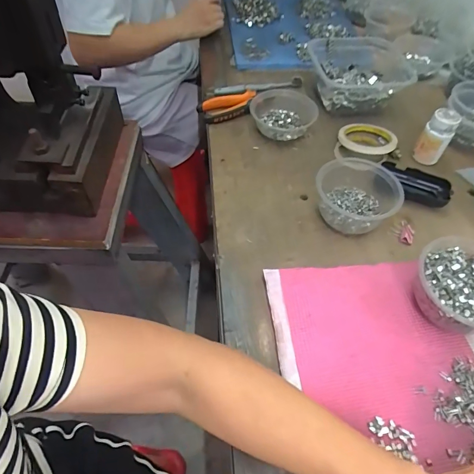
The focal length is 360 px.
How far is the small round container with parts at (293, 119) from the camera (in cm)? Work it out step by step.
Edge pixels: (250, 113), (318, 113)
True size ≈ 12.4 cm
Size in pixels = 318 - 250 = 68 px
Depth = focal length · true size / size in pixels = 360 · 12.4 / 68 = 65.6 cm
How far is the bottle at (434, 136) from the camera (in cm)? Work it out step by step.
Edge pixels: (451, 109), (420, 164)
True size ≈ 10.3 cm
Size in pixels = √((451 - 420)² + (164 - 109)²) = 63 px
Depth = focal length · true size / size in pixels = 360 · 10.3 / 63 = 58.9 cm
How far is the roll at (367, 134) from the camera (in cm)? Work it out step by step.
Edge pixels: (338, 133), (397, 145)
True size ≈ 10.6 cm
Size in pixels = √((397 - 338)² + (145 - 133)²) = 60 px
Depth = focal length · true size / size in pixels = 360 · 10.6 / 60 = 63.6 cm
